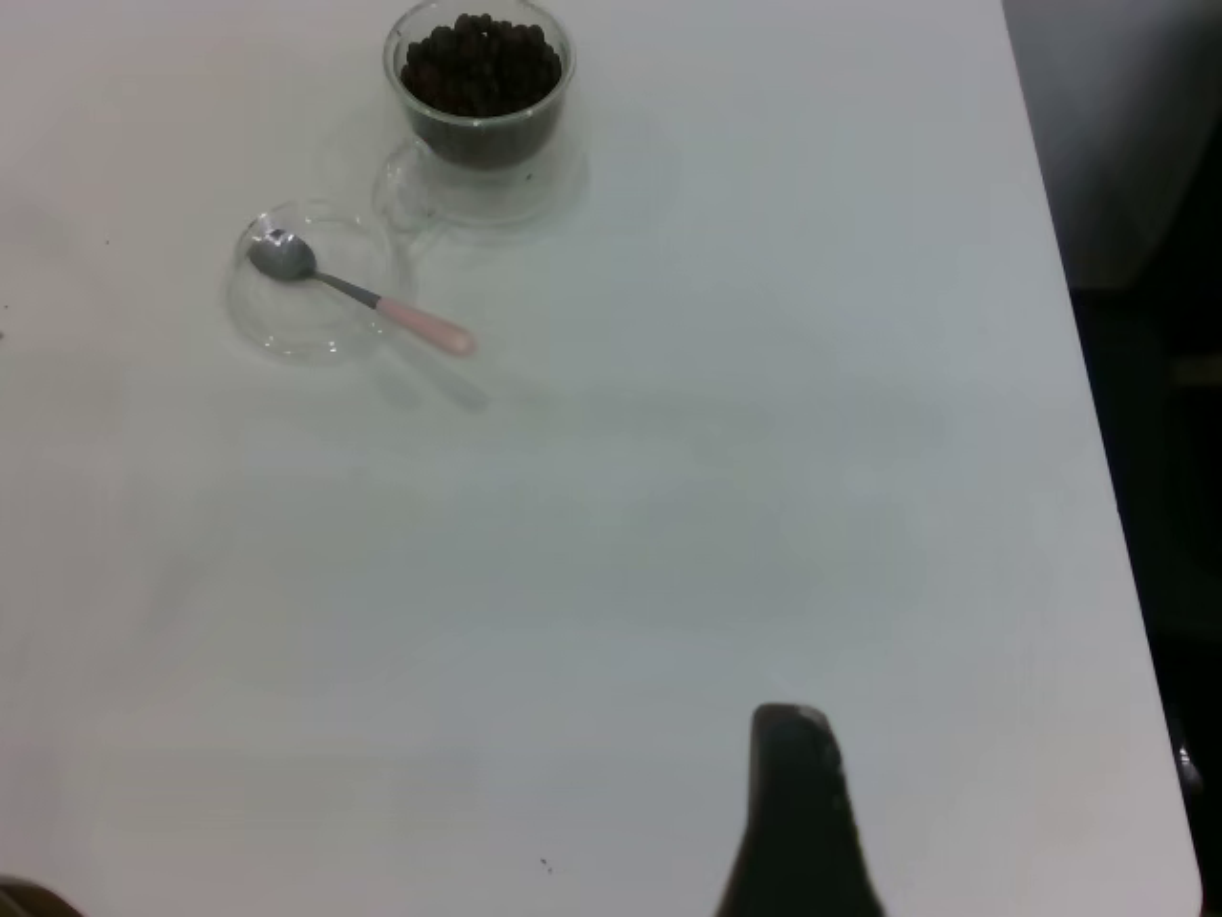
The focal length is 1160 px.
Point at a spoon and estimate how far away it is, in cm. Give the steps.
Location: (281, 256)
Edges: (255, 242), (472, 351)
Span in pixels = sqrt((472 - 255)**2 + (351 - 242)**2) = 243 px
Real span ~ 11.8 cm
Distance from the camera = focal length * real span / span in pixels = 1160 * 11.8 / 243 = 56.3 cm
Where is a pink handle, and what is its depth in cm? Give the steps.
Location: (451, 339)
Edges: (378, 302), (472, 349)
Span in pixels = sqrt((472 - 378)**2 + (349 - 302)**2) = 105 px
Real span ~ 5.1 cm
Distance from the camera = focal length * real span / span in pixels = 1160 * 5.1 / 105 = 56.3 cm
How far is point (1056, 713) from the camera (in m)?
0.467
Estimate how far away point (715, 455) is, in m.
0.516
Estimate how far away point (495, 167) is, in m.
0.557
